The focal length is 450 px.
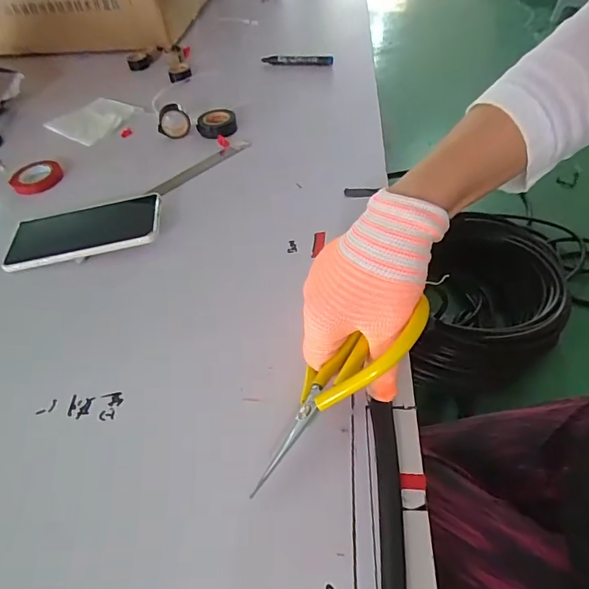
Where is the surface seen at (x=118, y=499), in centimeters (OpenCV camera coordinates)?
(-21.0, 24.4, 53.2)

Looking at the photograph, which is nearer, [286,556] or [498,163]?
[498,163]

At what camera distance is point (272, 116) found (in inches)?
29.87

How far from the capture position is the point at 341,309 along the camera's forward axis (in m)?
0.287

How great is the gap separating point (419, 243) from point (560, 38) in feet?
0.491

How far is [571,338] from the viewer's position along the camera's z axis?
1486mm

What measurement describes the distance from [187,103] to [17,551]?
2.090 ft

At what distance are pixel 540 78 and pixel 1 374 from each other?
614 mm

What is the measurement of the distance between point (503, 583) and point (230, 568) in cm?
30.7

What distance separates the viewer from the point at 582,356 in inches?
58.76

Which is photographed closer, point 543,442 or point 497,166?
point 497,166

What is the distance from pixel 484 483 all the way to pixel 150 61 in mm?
834

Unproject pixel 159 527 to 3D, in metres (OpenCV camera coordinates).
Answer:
(-0.159, 0.273, 0.524)

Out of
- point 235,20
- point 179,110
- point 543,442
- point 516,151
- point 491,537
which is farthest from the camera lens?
point 235,20

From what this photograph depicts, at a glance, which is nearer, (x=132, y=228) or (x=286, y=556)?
(x=132, y=228)

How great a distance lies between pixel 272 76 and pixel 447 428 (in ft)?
1.977

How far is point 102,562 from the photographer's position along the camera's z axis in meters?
0.492

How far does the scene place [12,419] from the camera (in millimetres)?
538

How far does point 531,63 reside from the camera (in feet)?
0.914

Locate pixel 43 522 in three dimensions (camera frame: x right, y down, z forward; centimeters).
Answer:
(-28.5, 25.9, 50.4)

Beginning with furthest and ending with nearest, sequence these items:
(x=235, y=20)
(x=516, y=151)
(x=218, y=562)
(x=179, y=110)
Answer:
(x=235, y=20) → (x=179, y=110) → (x=218, y=562) → (x=516, y=151)

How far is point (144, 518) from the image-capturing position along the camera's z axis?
20.72 inches

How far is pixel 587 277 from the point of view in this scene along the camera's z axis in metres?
1.300
